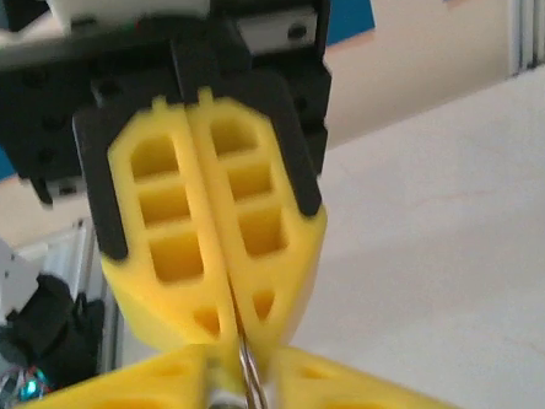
<question>Is the gap between the camera and point (221,14) smaller than 0.06 meters? Answer yes or no.</question>
<answer>No</answer>
<question>Quick one: depth of point (270,226)? I need it in metres.</question>
<answer>0.108 meters</answer>
<question>Tell me the distance from the camera to point (293,39). I need it in metres.</question>
<answer>0.144 meters</answer>
<question>Range to point (177,270)? I need it in metres.</question>
<answer>0.105 meters</answer>
<question>For point (55,279) and point (81,114), whose distance to the camera is larger?</question>
<answer>Point (55,279)</answer>
<question>Point (71,31) is how far from the camera? I need it in metres.</question>
<answer>0.120 meters</answer>
